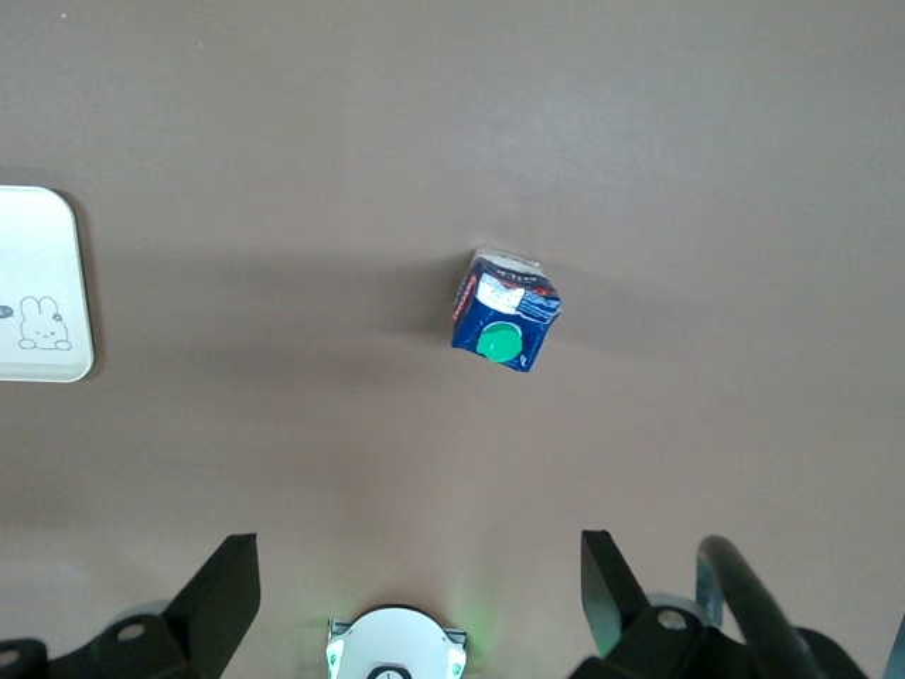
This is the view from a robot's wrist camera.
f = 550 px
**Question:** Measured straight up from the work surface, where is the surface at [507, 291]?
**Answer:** Approximately 198 millimetres

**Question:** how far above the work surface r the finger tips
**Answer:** Approximately 465 millimetres

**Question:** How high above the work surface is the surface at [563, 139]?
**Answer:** Approximately 0 millimetres

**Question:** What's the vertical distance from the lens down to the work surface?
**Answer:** Approximately 606 millimetres

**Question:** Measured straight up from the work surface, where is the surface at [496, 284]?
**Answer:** Approximately 195 millimetres

